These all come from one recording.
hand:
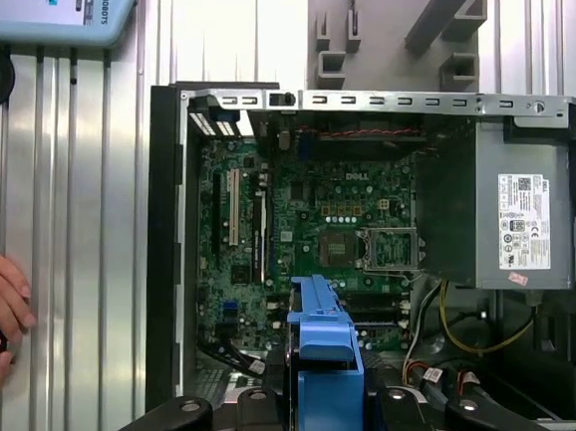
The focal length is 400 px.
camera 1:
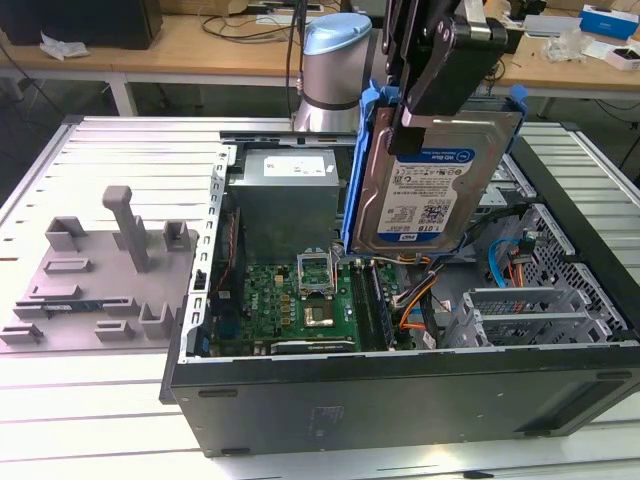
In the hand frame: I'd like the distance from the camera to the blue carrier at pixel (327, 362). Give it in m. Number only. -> 0.131
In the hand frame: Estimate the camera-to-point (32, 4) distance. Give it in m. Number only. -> 0.456
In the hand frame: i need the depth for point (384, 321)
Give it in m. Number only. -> 0.445
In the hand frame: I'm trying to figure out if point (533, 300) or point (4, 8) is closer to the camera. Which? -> point (533, 300)
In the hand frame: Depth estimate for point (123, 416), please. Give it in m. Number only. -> 0.464
